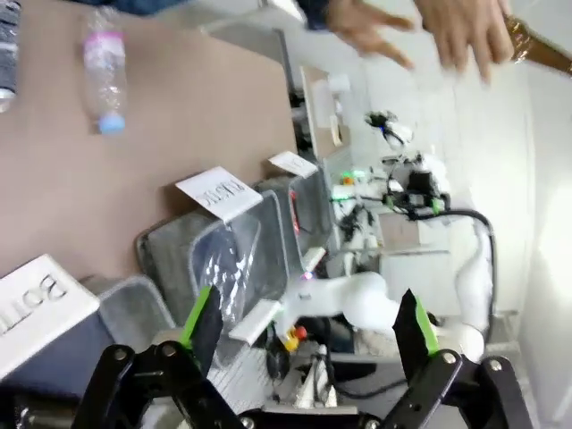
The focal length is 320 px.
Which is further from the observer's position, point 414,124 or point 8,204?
point 414,124

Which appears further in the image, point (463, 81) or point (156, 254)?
point (463, 81)

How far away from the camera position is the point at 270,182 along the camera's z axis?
0.73m

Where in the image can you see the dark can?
(7, 46)

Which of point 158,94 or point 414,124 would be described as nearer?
point 158,94

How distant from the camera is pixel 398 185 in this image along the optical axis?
2.423ft

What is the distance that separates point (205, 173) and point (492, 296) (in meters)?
0.79

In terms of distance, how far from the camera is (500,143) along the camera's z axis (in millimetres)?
2776

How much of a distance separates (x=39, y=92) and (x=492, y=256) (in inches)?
38.91

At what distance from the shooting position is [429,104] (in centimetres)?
297.4

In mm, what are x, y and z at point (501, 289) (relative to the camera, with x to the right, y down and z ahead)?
(2579, 833, 3219)

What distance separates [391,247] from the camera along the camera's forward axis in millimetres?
2898

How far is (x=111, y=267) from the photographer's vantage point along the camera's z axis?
0.38 meters

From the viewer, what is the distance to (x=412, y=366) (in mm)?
111

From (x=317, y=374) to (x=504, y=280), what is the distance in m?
3.13

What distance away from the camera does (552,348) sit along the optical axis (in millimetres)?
2162

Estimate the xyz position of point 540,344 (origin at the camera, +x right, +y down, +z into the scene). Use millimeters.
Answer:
(2667, 1312, 2464)

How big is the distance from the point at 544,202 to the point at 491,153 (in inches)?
30.21
